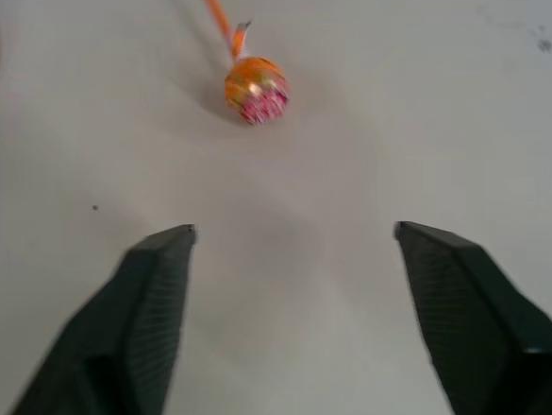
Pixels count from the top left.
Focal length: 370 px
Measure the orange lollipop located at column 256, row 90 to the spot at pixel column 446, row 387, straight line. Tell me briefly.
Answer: ~0.126 m
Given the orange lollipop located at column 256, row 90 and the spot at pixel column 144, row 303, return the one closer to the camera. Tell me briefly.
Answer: Going with the spot at pixel column 144, row 303.
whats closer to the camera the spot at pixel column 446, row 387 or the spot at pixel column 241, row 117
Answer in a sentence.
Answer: The spot at pixel column 446, row 387 is nearer the lens.
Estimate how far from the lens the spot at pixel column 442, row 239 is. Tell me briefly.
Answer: Roughly 0.080 m.
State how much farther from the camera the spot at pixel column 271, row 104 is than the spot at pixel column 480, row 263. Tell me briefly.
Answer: 0.088 m.
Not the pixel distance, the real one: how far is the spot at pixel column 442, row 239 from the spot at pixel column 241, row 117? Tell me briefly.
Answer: Roughly 0.106 m in a straight line.
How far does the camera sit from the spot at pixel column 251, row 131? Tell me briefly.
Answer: Depth: 0.158 m.
